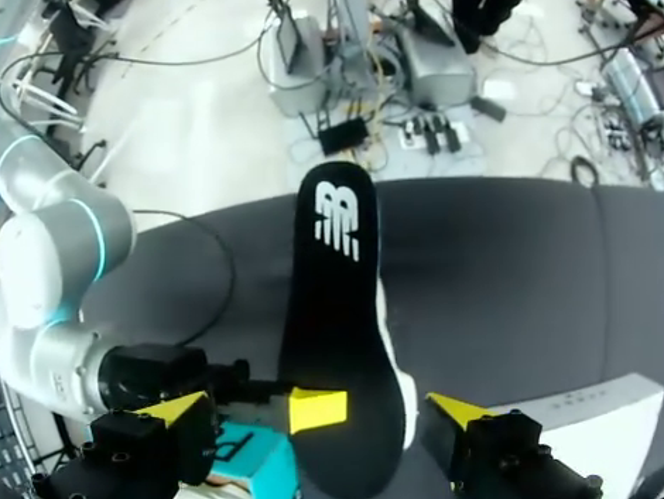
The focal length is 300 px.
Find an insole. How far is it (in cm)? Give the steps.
Pixel: (332, 349)
Opposite edges: (283, 339), (377, 327)
Size in the image = √((377 - 283)² + (339 - 327)²) = 95 px
True size ≈ 6.5 cm
Distance = focal length · true size / size in the image = 300 · 6.5 / 95 = 20.5 cm
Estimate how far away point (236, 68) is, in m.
1.31
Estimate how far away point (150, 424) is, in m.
0.07
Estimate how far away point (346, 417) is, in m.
0.19
